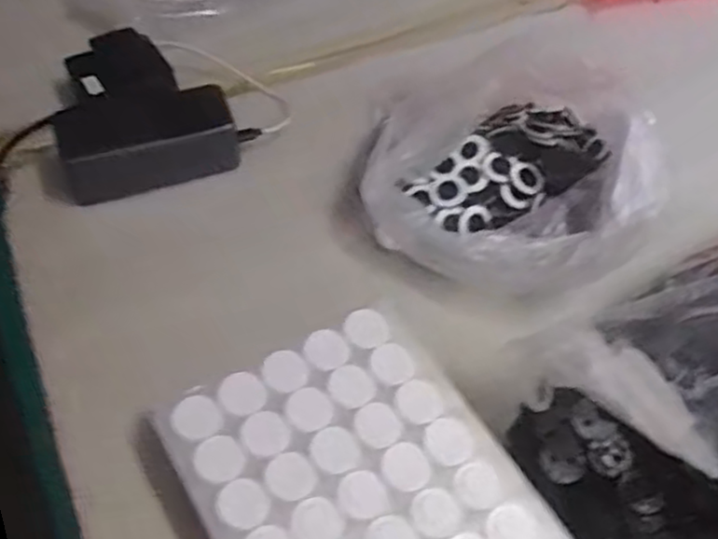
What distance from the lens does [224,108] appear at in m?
0.545

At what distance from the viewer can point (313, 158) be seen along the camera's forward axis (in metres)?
0.572

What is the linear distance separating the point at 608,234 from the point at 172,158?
31.7 centimetres

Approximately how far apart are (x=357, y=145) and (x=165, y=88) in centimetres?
16.0

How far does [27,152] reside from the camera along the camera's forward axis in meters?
0.563

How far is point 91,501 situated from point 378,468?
170 millimetres

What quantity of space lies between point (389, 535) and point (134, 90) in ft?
1.284

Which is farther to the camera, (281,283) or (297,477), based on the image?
(281,283)

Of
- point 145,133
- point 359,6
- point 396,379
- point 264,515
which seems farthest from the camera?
point 359,6

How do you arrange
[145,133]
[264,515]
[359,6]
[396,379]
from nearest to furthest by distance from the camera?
[264,515] → [396,379] → [145,133] → [359,6]

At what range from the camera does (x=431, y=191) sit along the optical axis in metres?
0.553

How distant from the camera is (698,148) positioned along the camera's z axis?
608 mm

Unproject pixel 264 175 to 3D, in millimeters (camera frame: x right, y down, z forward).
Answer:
(-74, -73, 572)

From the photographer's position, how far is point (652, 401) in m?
0.372

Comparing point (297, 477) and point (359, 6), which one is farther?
point (359, 6)

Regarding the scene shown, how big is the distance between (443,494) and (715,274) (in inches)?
8.66

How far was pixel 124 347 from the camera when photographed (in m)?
0.525

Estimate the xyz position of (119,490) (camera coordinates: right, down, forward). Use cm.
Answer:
(-14.1, 13.0, 43.2)

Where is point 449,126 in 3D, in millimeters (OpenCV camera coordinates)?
(67, -105, 537)

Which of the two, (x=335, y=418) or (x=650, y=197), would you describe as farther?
(x=650, y=197)

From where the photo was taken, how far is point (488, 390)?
1.526 feet

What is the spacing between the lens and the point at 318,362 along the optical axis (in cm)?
43.9
